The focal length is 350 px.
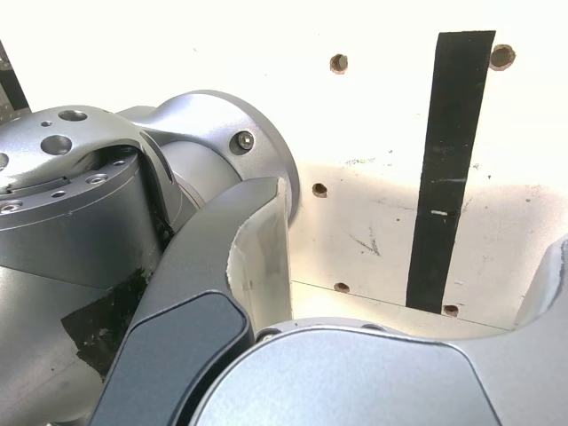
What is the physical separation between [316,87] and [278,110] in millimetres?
24

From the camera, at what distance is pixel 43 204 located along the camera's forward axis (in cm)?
9.1

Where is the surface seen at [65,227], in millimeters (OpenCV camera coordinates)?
(-60, 4, 96)

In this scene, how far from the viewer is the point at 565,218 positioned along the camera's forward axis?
0.15 meters

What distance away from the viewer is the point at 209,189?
169 mm

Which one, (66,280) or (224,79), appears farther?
(224,79)

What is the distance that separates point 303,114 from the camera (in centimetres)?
17.6

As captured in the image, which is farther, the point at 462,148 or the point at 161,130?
the point at 161,130

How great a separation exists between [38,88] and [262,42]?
181mm

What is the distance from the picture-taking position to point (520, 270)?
171 millimetres

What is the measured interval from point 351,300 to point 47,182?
0.601ft

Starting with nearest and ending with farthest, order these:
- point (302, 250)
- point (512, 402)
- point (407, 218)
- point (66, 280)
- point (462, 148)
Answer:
point (512, 402), point (66, 280), point (462, 148), point (407, 218), point (302, 250)

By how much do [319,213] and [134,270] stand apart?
0.372 feet

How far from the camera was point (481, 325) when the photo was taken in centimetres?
19.7

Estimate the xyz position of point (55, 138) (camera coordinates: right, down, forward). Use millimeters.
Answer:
(-69, -23, 105)

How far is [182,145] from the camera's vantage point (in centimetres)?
17.8

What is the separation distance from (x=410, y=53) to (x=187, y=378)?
0.15 meters

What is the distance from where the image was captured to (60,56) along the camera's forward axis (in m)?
0.22

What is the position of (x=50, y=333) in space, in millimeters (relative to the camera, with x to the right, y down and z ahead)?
(-69, 36, 103)

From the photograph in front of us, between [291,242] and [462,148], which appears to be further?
[291,242]

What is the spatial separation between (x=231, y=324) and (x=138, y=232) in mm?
64

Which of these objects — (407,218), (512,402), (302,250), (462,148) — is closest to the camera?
(512,402)

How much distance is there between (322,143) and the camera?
0.590 feet
